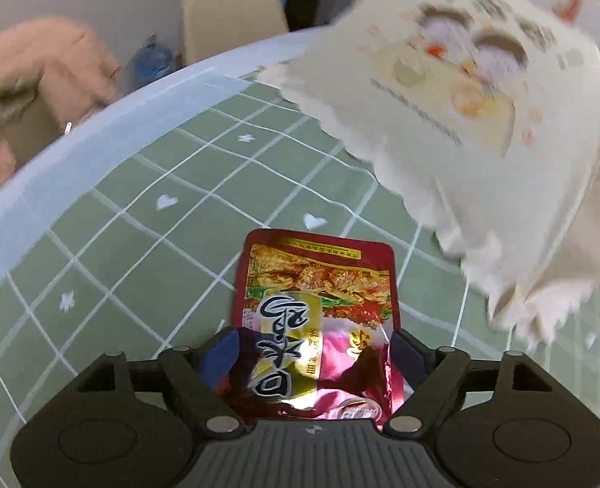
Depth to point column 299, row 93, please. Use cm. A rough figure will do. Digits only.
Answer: 33
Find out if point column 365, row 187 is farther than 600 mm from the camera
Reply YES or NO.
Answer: NO.
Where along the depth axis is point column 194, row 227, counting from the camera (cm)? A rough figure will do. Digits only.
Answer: 20
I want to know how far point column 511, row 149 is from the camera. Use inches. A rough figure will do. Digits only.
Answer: 8
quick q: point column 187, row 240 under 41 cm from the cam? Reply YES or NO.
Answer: YES.
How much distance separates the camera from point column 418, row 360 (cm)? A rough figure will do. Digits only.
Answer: 9
